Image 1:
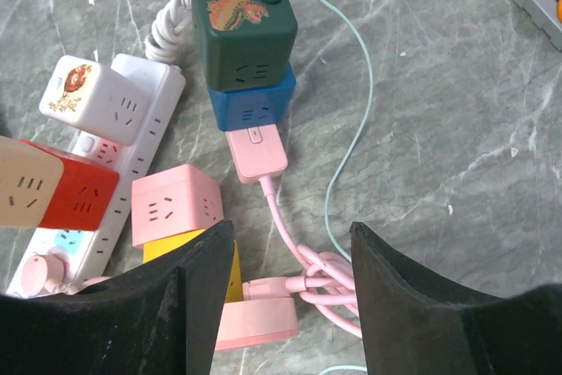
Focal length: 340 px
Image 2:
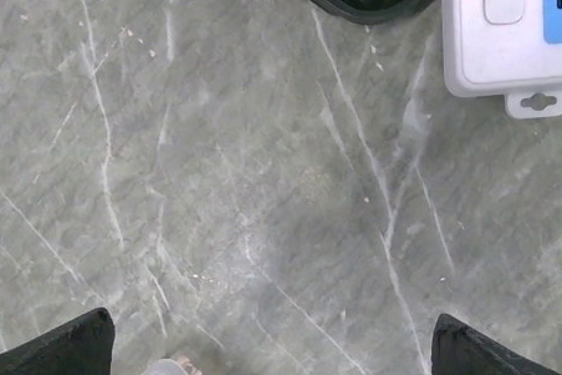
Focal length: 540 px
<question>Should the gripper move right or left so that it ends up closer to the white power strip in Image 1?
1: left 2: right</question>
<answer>1: left</answer>
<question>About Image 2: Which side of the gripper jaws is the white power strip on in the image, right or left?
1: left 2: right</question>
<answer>2: right</answer>
